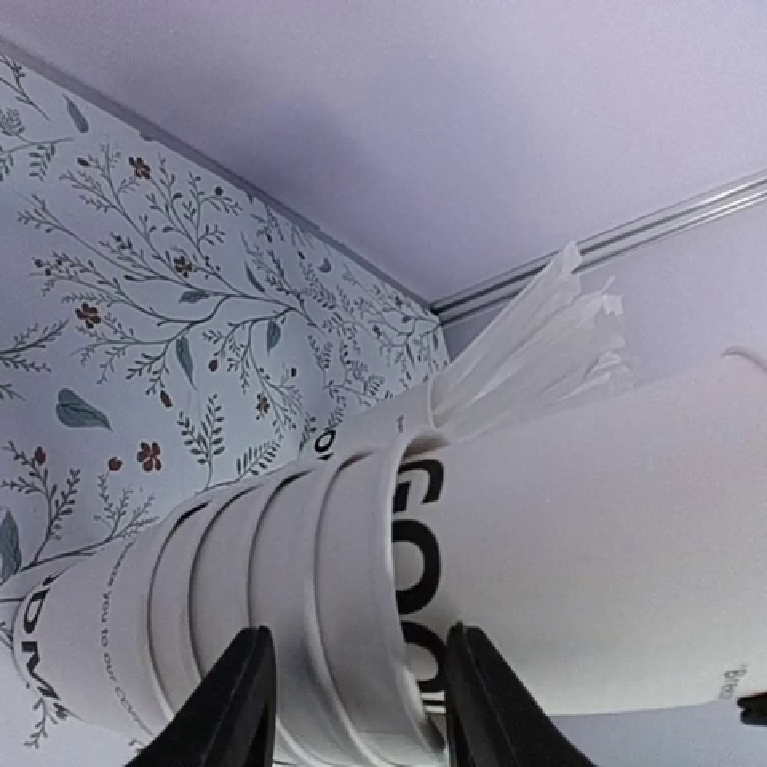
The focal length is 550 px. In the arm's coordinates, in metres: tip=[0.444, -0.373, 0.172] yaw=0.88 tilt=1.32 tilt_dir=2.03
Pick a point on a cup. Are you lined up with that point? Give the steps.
Cup: pixel (649, 544)
Spot straight below the gripper: (350, 652)
Error right in the image ≈ 0.005 m
Error up in the image ≈ 0.010 m
Image right, in the arm's axes = (cos(yaw), sin(yaw)) = (cos(0.88), sin(0.88)) = (0.637, 0.771)
Image up, in the arm's axes = (-sin(yaw), cos(yaw)) = (-0.771, 0.637)
Move = error right * image right + error up * image up = 0.005 * (0.637, 0.771) + 0.010 * (-0.771, 0.637) = (-0.005, 0.010) m
Target = tip + move = (0.444, -0.373) + (-0.005, 0.010) = (0.439, -0.363) m
Length of the move = sqrt((-0.005)^2 + 0.010^2) = 0.011 m
Lined up (within 0.02 m)? 0.011 < 0.02, so yes
